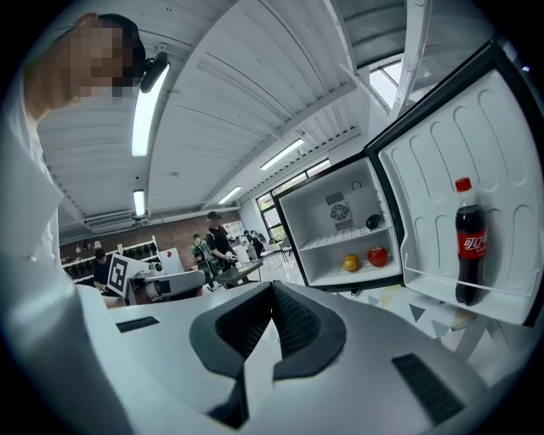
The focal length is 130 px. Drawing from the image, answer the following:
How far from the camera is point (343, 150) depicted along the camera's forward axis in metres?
3.198

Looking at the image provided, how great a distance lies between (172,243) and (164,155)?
3.141 meters

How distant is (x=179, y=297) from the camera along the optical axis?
0.157 m

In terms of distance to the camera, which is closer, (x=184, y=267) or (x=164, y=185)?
(x=164, y=185)

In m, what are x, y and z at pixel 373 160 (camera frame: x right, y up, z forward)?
(0.286, 0.163, 0.291)

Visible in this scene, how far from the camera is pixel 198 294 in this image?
7.03 inches

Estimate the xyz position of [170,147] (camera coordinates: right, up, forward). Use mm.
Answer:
(-1685, 1161, 1636)

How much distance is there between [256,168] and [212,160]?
132.5 centimetres

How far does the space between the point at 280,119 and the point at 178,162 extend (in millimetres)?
2131

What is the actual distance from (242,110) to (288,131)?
0.953m

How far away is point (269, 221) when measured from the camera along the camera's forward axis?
4.642 metres

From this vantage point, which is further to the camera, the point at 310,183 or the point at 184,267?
the point at 184,267

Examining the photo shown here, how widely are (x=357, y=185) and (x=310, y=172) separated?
12.486 feet

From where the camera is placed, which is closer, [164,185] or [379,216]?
[379,216]

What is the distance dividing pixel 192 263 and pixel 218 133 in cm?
410.3

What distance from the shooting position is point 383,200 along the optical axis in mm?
326

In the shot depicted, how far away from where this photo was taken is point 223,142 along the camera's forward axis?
212.0cm

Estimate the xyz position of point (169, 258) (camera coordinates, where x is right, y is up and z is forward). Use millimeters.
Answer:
(-2979, -1192, 3046)

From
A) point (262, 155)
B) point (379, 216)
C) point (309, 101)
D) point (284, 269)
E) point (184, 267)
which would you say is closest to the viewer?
point (379, 216)

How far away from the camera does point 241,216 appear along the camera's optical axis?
202.08 inches

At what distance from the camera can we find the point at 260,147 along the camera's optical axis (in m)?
2.607

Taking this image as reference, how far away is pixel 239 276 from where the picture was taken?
5.300ft

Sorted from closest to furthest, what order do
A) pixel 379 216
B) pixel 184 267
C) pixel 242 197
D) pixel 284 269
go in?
pixel 379 216
pixel 284 269
pixel 184 267
pixel 242 197
